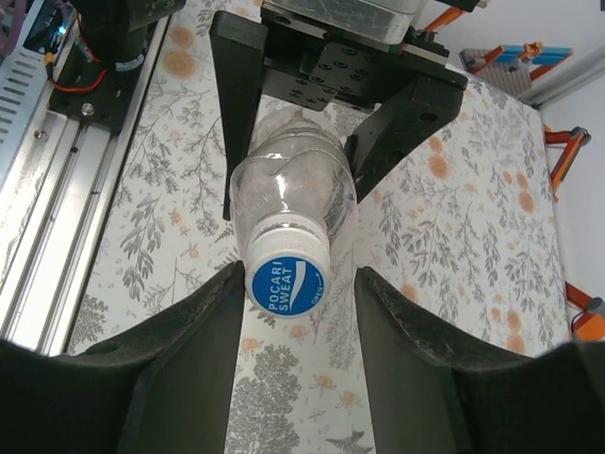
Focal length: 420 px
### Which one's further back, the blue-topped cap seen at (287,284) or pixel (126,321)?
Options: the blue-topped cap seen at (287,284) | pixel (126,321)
pixel (126,321)

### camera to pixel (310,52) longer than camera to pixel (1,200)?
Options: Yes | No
No

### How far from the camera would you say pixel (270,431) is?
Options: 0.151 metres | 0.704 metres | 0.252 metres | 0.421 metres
0.421 metres

